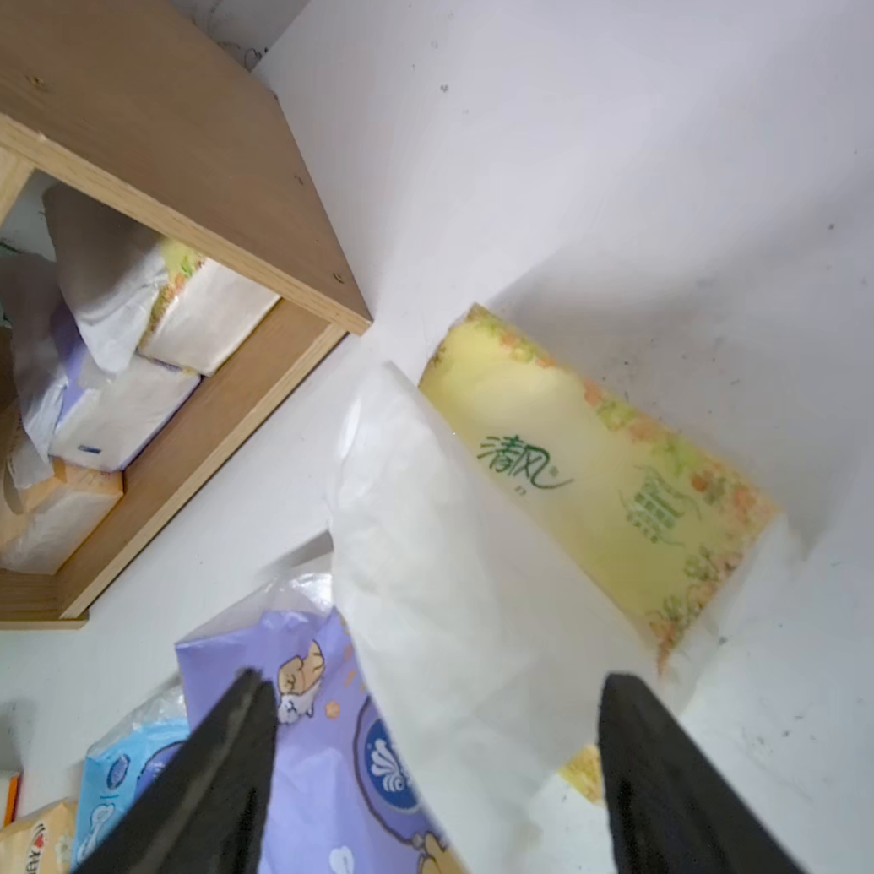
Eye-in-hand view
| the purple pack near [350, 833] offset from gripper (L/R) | left by 0.023 m |
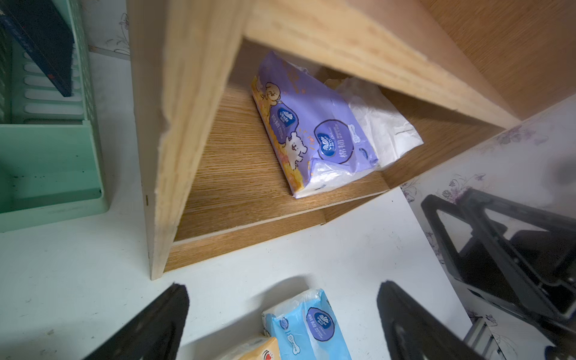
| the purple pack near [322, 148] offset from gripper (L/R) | right by 0.037 m |
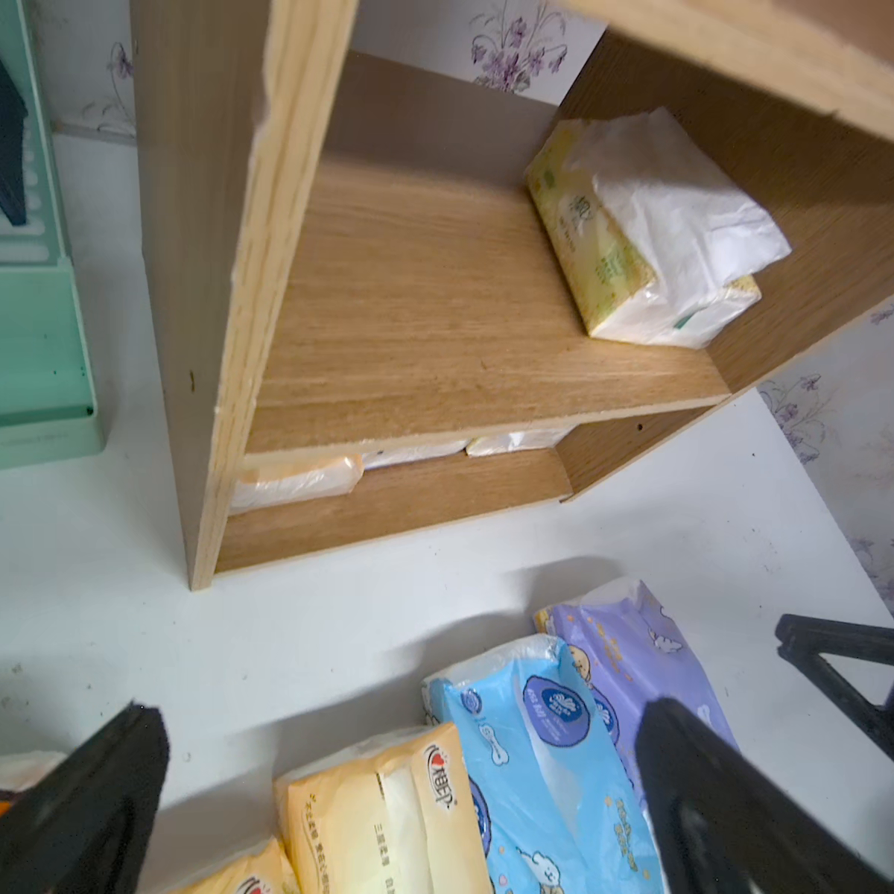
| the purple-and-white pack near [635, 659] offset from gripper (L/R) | right by 0.156 m |
